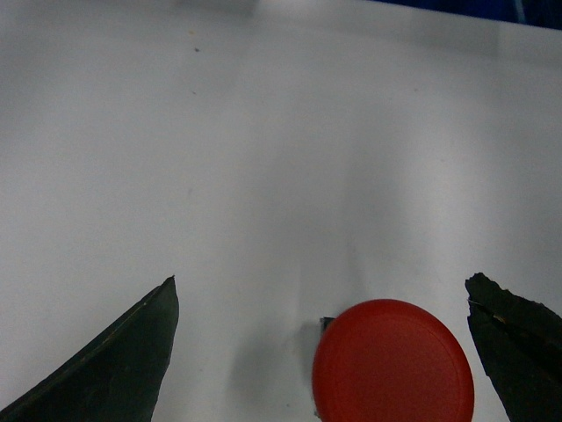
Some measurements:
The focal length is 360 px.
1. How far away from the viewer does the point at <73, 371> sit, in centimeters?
6.6
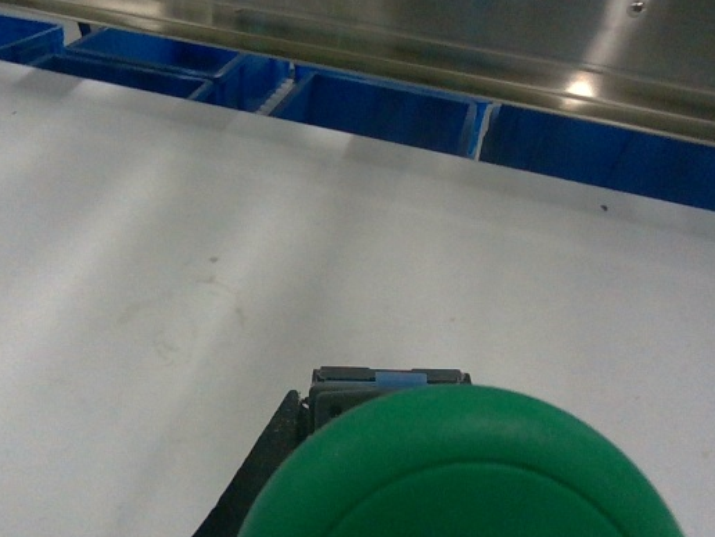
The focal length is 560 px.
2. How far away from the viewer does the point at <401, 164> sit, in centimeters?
47.3
